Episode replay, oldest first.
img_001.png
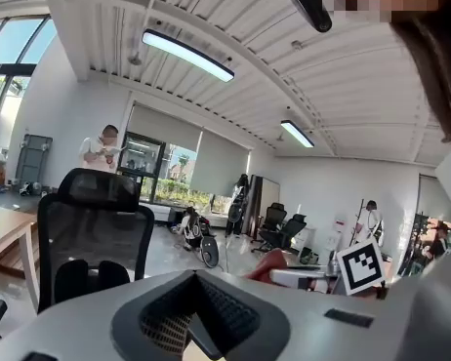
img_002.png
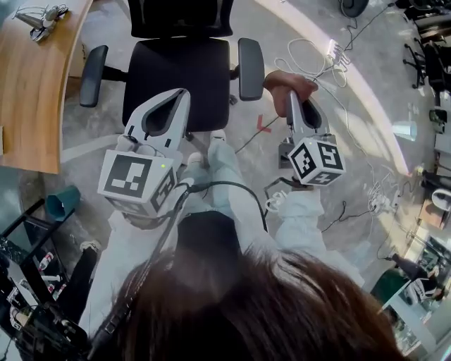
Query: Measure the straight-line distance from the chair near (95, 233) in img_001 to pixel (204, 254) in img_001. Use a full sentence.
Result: Measured in 3D, the distance from the chair near (95, 233) in img_001 to pixel (204, 254) in img_001 is 1.88 metres.
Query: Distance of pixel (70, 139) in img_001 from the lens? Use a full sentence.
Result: The range from the camera to pixel (70, 139) in img_001 is 1.91 metres.
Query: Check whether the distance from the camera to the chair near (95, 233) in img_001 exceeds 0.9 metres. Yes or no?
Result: No
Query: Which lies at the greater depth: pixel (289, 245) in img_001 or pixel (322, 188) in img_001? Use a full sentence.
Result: Checking pixel (289, 245) in img_001 against pixel (322, 188) in img_001, the farther from the camera turns out to be pixel (322, 188) in img_001.
